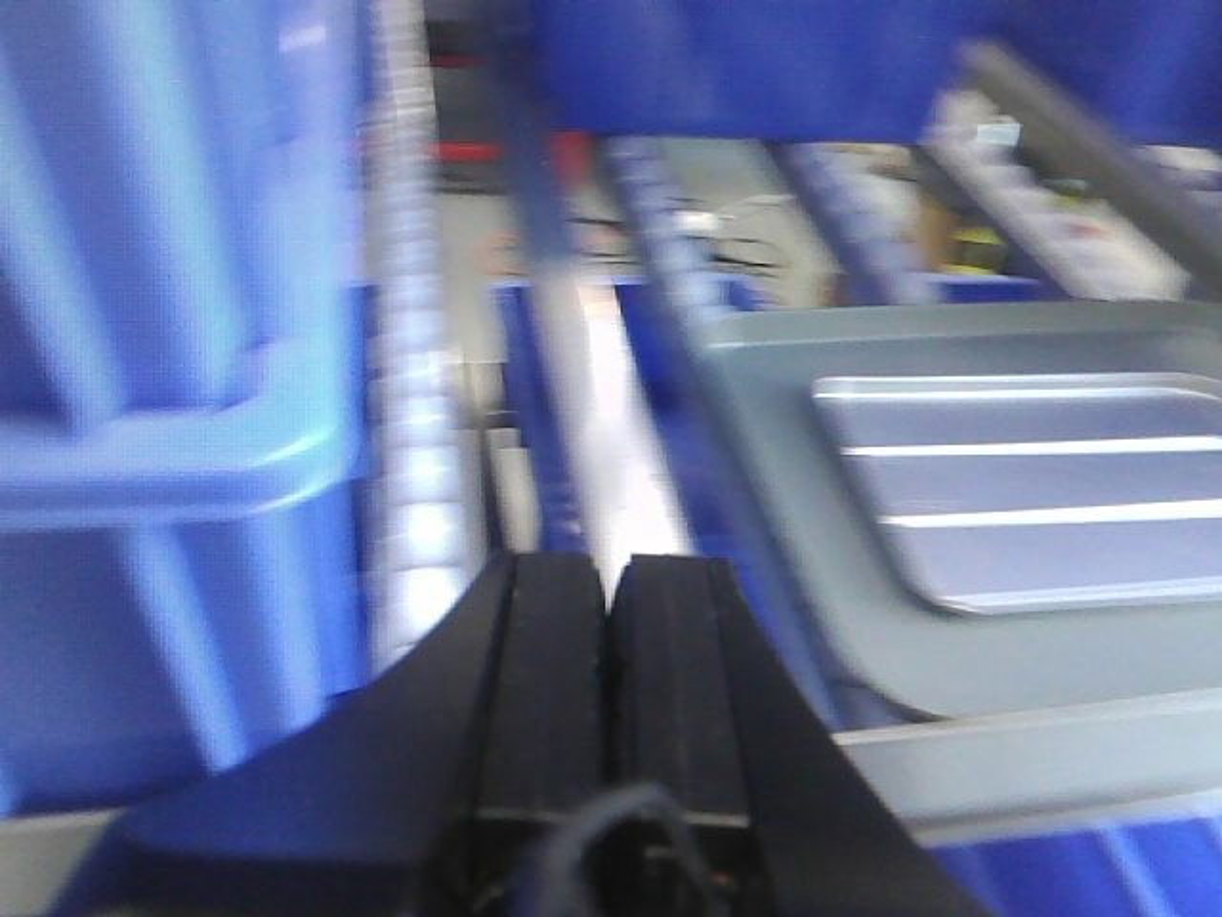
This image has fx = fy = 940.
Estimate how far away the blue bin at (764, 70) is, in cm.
70.0
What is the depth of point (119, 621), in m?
0.24
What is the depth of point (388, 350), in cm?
51.4
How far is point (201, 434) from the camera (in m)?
0.21
